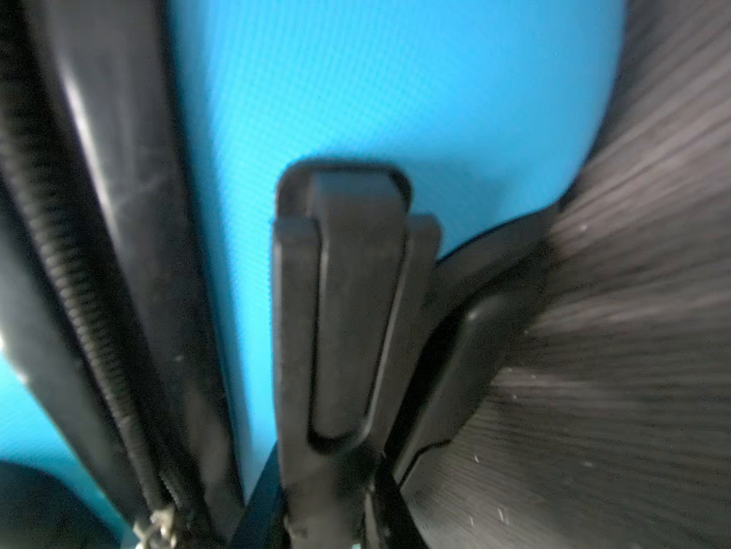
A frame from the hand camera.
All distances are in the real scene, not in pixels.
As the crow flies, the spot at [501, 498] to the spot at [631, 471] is 5.1 centimeters.
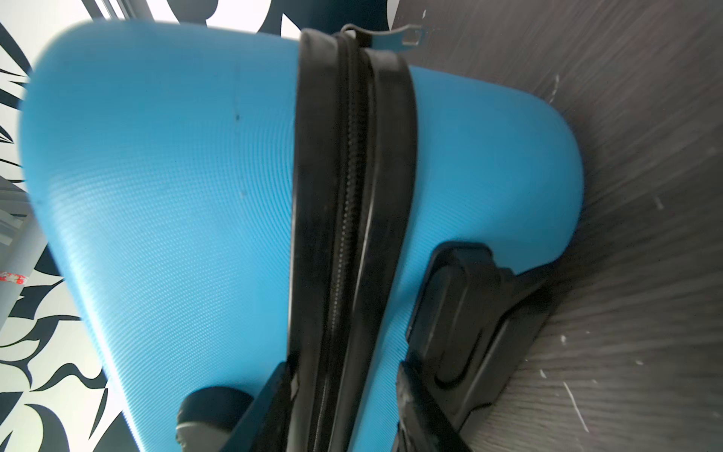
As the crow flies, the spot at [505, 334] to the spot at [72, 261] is 15.4 centimeters.
